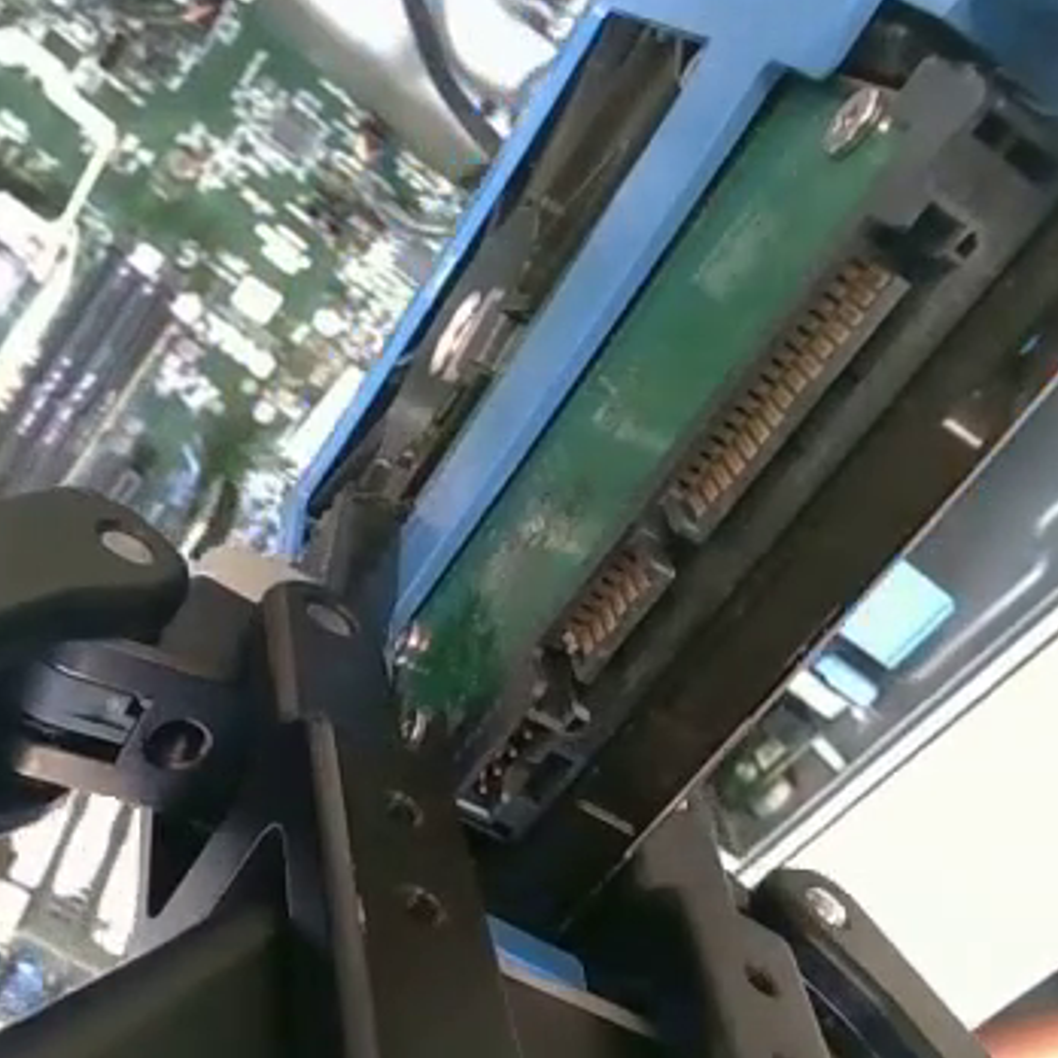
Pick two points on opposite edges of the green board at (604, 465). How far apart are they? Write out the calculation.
Actual size ≈ 6.1 cm
Endpoints: (432, 716), (822, 150)
Apparent size = √((822 - 432)² + (716 - 150)²) = 687 px
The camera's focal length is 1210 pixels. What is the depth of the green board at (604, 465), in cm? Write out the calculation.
Depth = focal length · actual size / apparent size = 1210 · 6.1 / 687 = 10.7 cm
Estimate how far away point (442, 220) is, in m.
0.424
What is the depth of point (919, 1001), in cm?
10.9
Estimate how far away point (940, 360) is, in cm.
9.2
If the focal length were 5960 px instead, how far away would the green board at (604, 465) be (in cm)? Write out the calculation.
Depth = focal length · actual size / apparent size = 5960 · 6.1 / 687 = 52.9 cm
